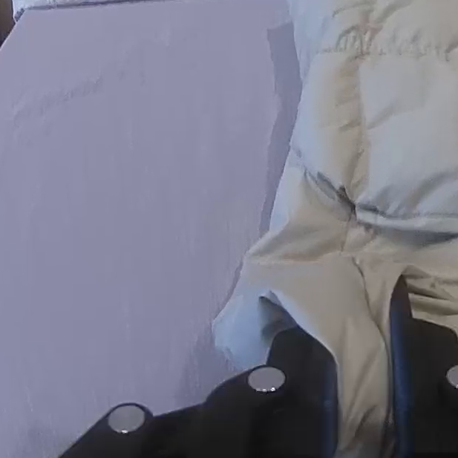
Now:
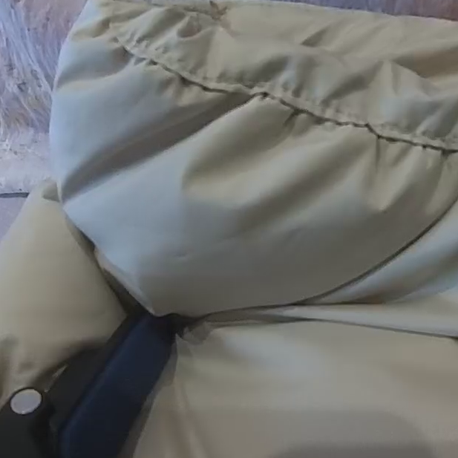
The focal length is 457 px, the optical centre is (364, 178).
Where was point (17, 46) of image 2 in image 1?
out of view
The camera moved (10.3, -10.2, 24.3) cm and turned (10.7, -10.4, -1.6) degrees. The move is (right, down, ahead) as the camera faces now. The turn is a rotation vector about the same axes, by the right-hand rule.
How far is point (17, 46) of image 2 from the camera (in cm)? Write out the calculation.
In image 1: out of view, so can't triangulate
Depth ≈ 15.4 cm
